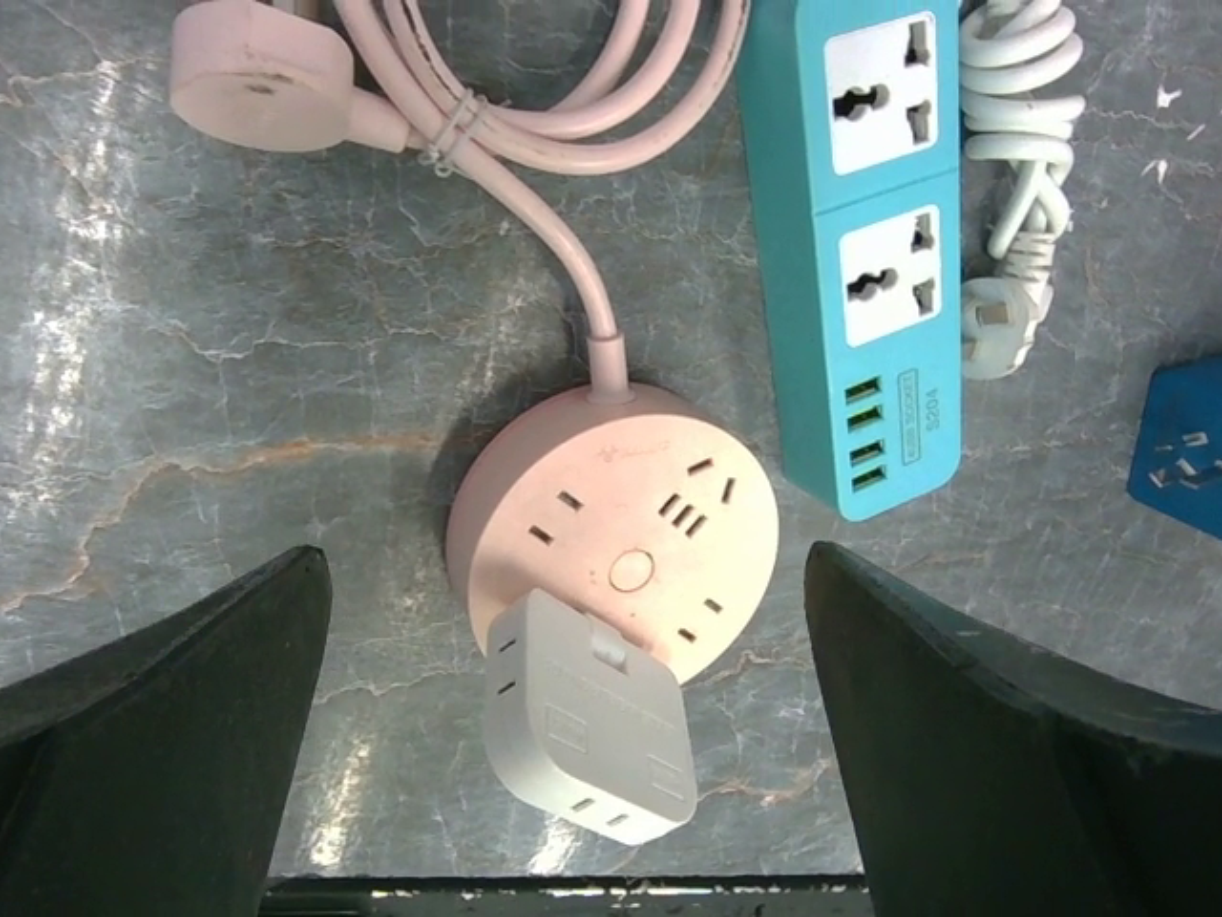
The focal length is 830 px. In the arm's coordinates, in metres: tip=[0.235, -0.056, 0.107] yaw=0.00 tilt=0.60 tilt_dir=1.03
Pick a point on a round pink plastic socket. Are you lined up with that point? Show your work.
Round pink plastic socket: at (611, 507)
Spot straight below the gripper: (449, 405)
Error right in the image ≈ 0.039 m
Error up in the image ≈ -0.026 m
Image right, in the arm's axes = (cos(yaw), sin(yaw)) = (cos(0.00), sin(0.00)) = (1.000, 0.000)
Image up, in the arm's axes = (-sin(yaw), cos(yaw)) = (0.000, 1.000)
Move = error right × image right + error up × image up = 0.039 × (1.000, 0.000) + (-0.026) × (0.000, 1.000) = (0.039, -0.026) m
New position = tip + move = (0.235, -0.056) + (0.039, -0.026) = (0.274, -0.082) m
Length of the move = √(0.039² + (-0.026)²) = 0.047 m
Lined up (within 0.02 m)? 0.047 ≥ 0.02, so no
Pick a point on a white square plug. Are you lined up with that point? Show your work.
White square plug: at (587, 736)
Spot straight below the gripper: (449, 405)
Error right in the image ≈ 0.016 m
Error up in the image ≈ -0.067 m
Image right, in the arm's axes = (cos(yaw), sin(yaw)) = (cos(0.00), sin(0.00)) = (1.000, 0.000)
Image up, in the arm's axes = (-sin(yaw), cos(yaw)) = (0.000, 1.000)
Move = error right × image right + error up × image up = 0.016 × (1.000, 0.000) + (-0.067) × (0.000, 1.000) = (0.016, -0.067) m
New position = tip + move = (0.235, -0.056) + (0.016, -0.067) = (0.251, -0.123) m
Length of the move = √(0.016² + (-0.067)²) = 0.069 m
Lined up (within 0.02 m)? 0.069 ≥ 0.02, so no
